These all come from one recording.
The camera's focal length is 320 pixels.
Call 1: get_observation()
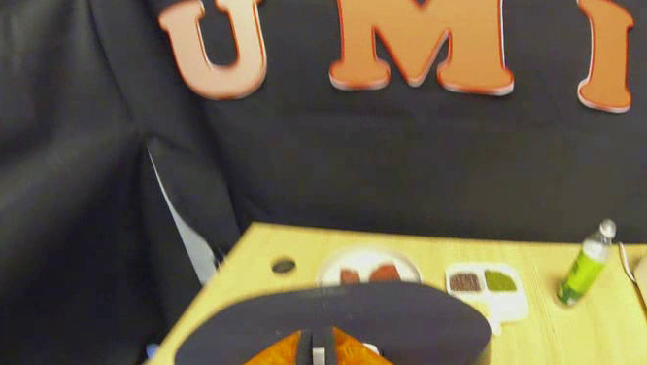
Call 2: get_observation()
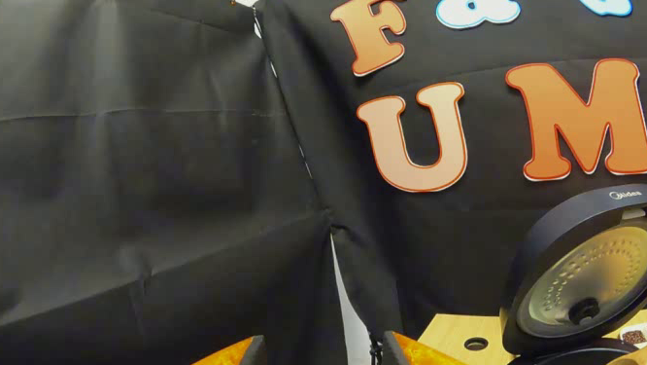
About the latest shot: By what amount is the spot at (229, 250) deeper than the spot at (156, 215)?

13.5 centimeters

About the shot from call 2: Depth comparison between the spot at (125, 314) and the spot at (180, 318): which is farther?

the spot at (180, 318)

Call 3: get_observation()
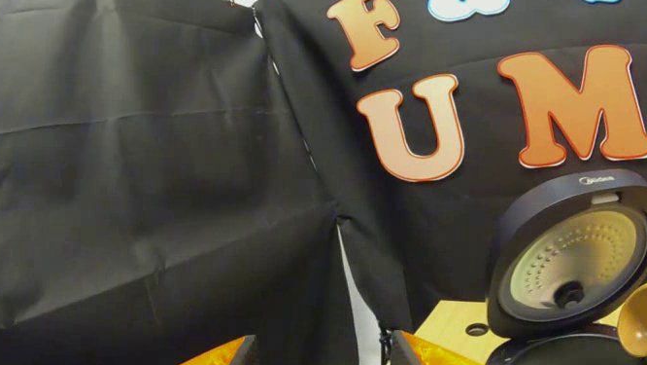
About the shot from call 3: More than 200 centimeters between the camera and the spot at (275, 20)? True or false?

false

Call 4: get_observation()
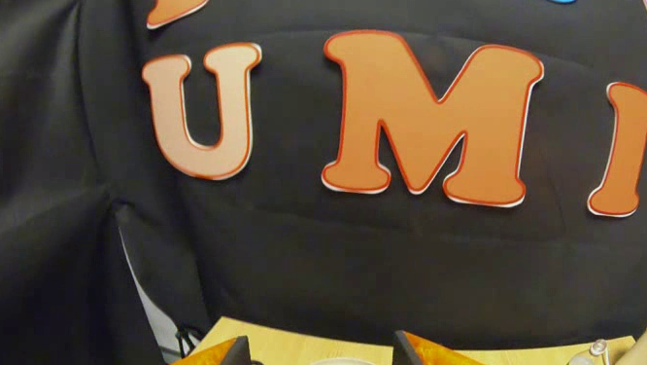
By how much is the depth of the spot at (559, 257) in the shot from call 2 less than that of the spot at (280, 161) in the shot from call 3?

78.2 centimeters

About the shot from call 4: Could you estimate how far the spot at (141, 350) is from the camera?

88.9 centimeters

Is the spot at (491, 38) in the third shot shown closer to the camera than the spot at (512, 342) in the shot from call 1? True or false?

false

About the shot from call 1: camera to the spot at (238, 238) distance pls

113.3 centimeters

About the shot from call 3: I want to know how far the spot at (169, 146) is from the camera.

67.9 centimeters

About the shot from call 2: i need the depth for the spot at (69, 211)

42.2 centimeters

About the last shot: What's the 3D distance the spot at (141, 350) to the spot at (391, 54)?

134.4 centimeters

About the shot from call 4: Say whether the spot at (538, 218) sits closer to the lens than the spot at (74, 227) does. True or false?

true

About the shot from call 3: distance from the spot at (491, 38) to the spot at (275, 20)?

81.9 centimeters

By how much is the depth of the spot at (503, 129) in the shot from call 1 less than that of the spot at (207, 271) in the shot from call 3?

12.3 centimeters

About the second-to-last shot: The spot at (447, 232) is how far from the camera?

87.4 centimeters

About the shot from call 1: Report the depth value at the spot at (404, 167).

67.2 centimeters

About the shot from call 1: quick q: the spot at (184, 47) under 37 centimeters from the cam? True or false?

false

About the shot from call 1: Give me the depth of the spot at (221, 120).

78.6 centimeters

